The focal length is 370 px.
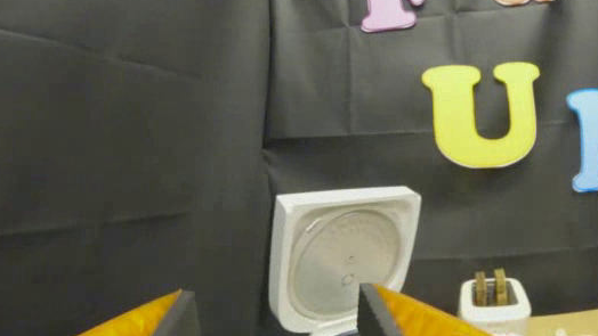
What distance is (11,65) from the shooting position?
49.9 cm

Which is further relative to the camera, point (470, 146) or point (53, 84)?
point (470, 146)

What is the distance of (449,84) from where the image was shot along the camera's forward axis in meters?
1.033

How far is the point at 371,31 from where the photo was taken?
1172 millimetres

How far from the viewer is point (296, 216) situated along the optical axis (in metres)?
0.508

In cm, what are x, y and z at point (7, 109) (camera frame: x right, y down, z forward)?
(-52.9, -10.7, 50.3)

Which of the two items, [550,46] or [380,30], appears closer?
[550,46]

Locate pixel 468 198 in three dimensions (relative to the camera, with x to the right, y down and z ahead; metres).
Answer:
(0.496, 0.110, 0.988)

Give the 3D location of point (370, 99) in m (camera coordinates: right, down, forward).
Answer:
(0.235, -0.249, 1.152)

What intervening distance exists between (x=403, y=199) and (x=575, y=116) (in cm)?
72.0

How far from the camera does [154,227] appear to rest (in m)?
0.861

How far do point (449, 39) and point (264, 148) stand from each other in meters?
0.776

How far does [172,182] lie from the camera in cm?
92.2

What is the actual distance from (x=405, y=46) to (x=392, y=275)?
2.780ft

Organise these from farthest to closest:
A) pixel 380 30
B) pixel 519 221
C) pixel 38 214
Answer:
pixel 380 30 > pixel 519 221 > pixel 38 214

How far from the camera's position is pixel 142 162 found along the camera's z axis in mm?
830

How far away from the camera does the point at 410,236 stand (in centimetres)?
62.7

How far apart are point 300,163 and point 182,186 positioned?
43.8 centimetres

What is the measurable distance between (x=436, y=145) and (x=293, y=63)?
0.621 meters

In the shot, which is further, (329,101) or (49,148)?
(329,101)

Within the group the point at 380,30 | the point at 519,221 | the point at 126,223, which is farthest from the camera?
the point at 380,30

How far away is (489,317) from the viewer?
57.2 cm

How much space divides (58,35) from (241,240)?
860mm
